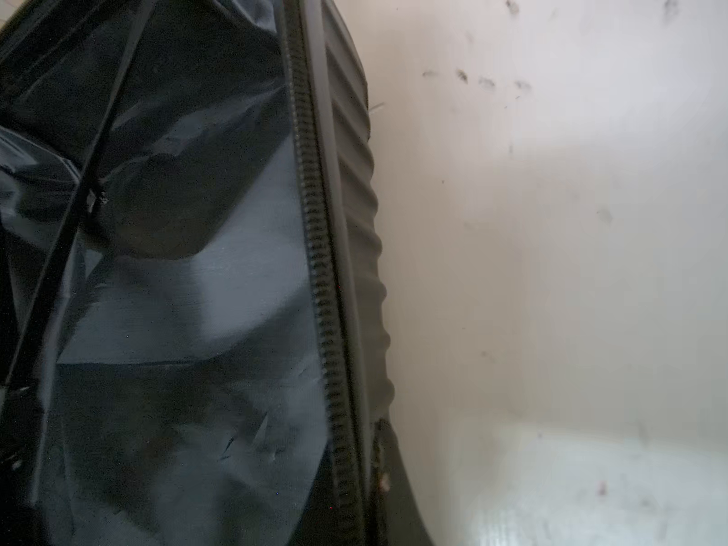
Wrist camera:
<question>For the spot at (471,372) and the spot at (12,76), whose distance to the camera is larger?</question>
<answer>spot at (12,76)</answer>
<question>Is the spot at (30,91) nearer to the camera than the spot at (424,430), or the other way round?</question>
<answer>spot at (424,430)</answer>
<question>Compute the depth of the spot at (536,429) in camera coordinates. (in metres) Number only.</question>
<answer>0.129</answer>
